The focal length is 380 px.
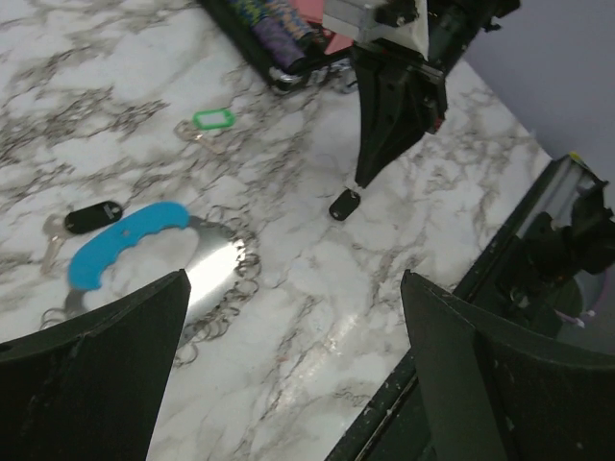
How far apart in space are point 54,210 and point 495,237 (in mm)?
540

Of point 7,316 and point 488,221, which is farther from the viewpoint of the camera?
point 488,221

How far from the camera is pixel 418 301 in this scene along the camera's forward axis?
130mm

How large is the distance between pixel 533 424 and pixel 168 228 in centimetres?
34.3

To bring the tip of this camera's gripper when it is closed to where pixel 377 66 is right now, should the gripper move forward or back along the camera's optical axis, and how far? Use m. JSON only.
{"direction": "forward", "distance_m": 0.144}

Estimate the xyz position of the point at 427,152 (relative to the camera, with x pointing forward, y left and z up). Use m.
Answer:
(0.555, -0.173, 0.122)

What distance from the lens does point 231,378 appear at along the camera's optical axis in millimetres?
329

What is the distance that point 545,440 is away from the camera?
0.063 metres

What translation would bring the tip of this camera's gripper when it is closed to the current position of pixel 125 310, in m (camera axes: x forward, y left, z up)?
(-0.047, 0.044, -0.002)

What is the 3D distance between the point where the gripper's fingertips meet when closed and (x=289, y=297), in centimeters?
23.6

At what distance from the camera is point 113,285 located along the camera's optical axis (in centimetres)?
32.0

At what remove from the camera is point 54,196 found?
0.327m

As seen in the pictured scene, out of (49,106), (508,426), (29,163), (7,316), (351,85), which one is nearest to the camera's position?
(508,426)

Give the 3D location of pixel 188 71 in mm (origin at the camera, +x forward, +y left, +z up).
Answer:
(437, 142, 191)

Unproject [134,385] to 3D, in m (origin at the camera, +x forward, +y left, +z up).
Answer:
(0.105, 0.050, -0.042)

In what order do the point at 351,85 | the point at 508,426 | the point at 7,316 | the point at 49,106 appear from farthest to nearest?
the point at 351,85
the point at 49,106
the point at 7,316
the point at 508,426

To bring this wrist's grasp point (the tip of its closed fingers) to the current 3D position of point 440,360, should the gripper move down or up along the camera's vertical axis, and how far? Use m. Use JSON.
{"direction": "down", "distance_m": 0.017}

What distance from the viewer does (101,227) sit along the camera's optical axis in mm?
332

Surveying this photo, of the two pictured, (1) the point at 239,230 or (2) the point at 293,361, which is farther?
(1) the point at 239,230

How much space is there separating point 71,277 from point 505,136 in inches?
26.76

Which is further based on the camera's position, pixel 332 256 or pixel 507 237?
pixel 507 237

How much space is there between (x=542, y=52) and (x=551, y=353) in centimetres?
77.7

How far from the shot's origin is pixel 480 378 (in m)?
0.083

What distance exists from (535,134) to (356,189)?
50.3cm

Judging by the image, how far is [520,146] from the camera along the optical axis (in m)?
0.666

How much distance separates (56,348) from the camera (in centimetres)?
7.5
